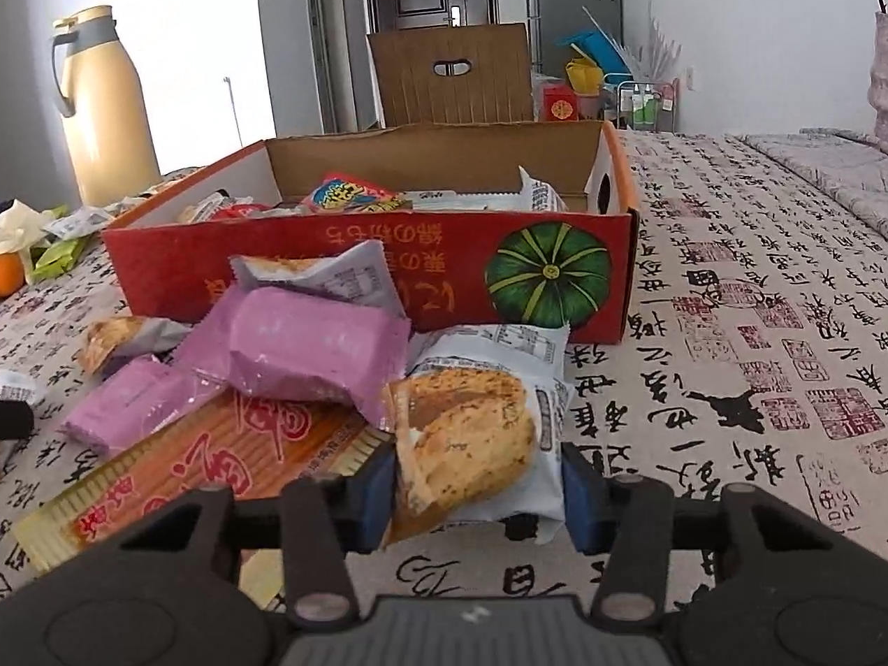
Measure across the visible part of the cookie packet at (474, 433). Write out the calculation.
Physical span ≈ 4.5 cm
Edge pixels: (394, 433), (560, 434)
Span in pixels = √((560 - 394)² + (434 - 433)²) = 166 px
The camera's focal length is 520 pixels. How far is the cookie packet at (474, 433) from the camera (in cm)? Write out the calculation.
Distance = focal length · physical span / span in pixels = 520 · 4.5 / 166 = 14.1 cm
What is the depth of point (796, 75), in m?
0.951
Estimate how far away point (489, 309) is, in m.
0.253
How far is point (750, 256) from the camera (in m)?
0.331
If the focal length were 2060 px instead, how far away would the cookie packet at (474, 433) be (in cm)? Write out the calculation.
Distance = focal length · physical span / span in pixels = 2060 · 4.5 / 166 = 55.8 cm
